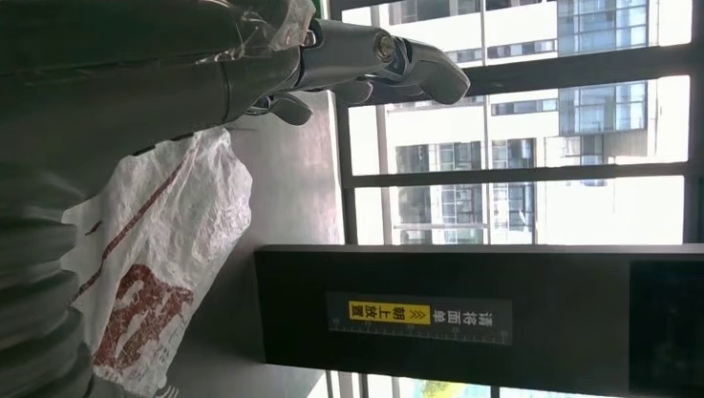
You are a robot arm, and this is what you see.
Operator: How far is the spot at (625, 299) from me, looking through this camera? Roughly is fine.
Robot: 364 millimeters
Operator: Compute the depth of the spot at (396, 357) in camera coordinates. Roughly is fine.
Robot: 437 millimeters
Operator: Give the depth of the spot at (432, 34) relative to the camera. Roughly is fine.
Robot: 2453 millimeters
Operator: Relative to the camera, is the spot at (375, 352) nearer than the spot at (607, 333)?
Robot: no
